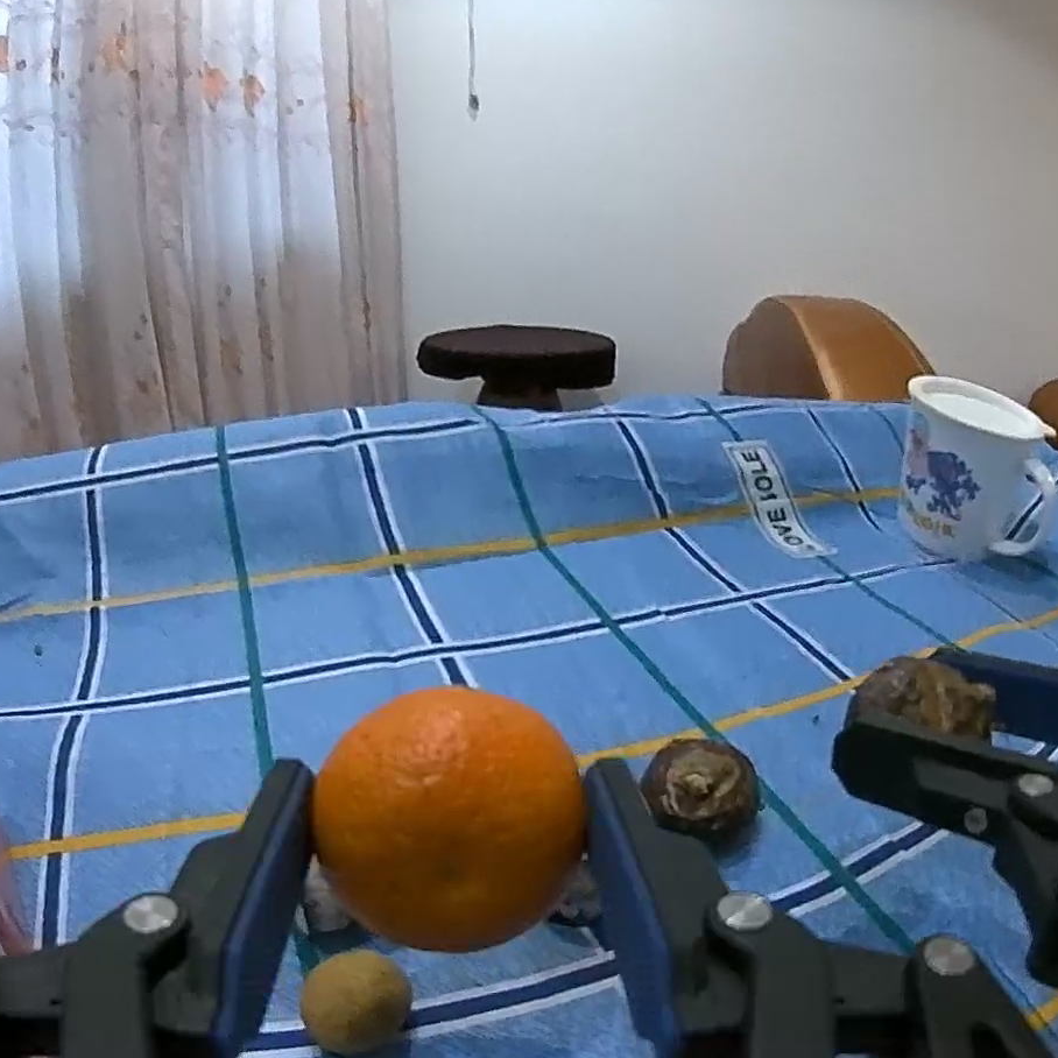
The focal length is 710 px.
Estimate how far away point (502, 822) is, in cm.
10.2
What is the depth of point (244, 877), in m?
0.084
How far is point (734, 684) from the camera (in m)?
0.269
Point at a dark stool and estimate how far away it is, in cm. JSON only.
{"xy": [523, 365], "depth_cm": 194.4}
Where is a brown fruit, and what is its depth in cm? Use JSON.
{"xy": [354, 1001], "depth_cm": 14.1}
